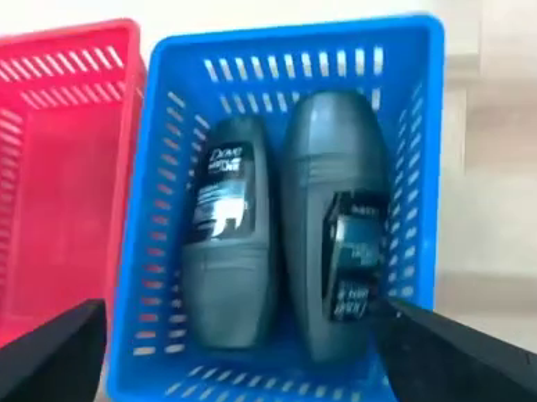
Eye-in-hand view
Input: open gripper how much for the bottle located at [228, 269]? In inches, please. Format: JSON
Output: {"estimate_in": 1.5}
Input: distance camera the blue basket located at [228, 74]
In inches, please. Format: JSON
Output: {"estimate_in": 7.7}
